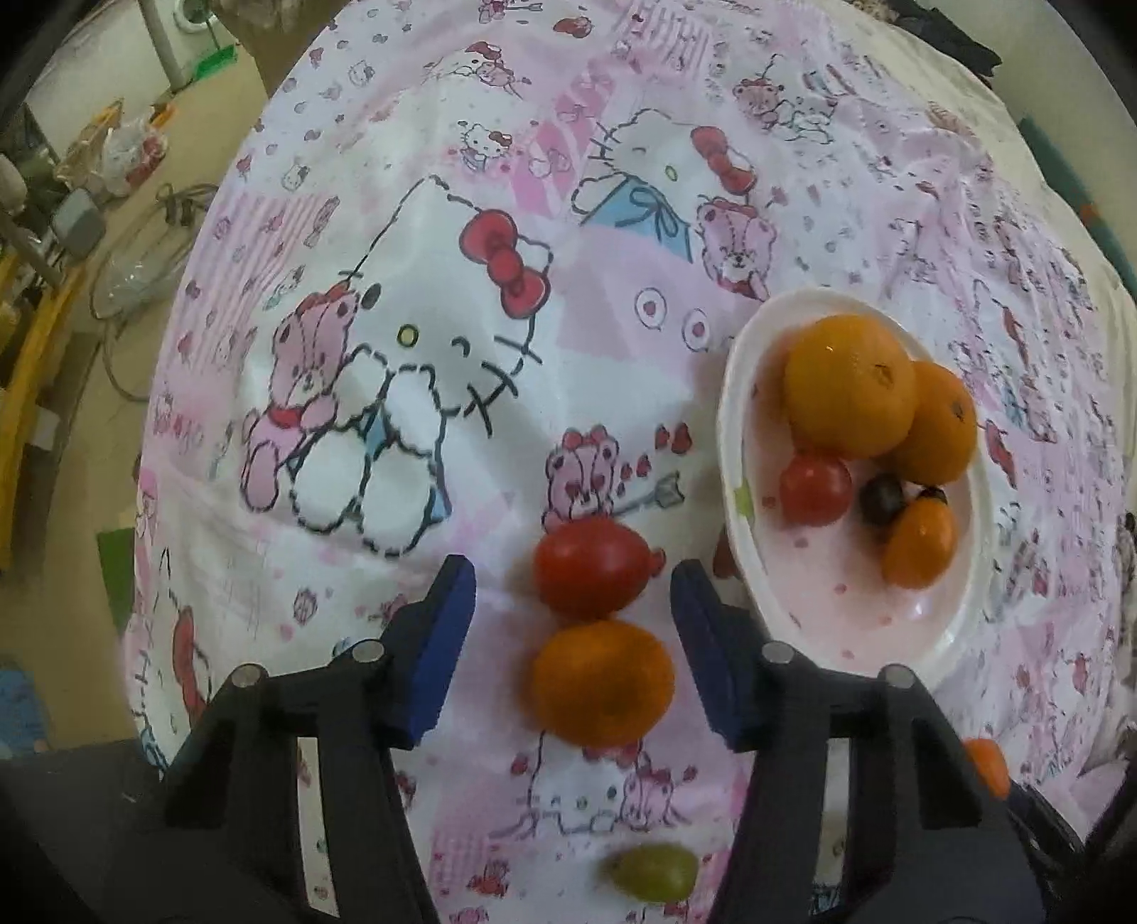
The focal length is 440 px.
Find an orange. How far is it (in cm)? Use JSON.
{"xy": [602, 681], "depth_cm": 11.1}
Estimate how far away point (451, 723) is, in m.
0.117
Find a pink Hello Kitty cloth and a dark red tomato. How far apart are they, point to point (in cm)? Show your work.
Pink Hello Kitty cloth: at (487, 248), depth ≈ 14.5 cm
Dark red tomato: at (594, 566), depth ≈ 12.4 cm
Gap across the image ≈ 11.4 cm
Depth gap = 14.5 - 12.4 = 2.1 cm
Distance = sqrt(gap across the image^2 + depth gap^2) = sqrt(11.4^2 + 2.1^2) = 11.6 cm
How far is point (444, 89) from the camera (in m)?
0.162
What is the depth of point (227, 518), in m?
0.115
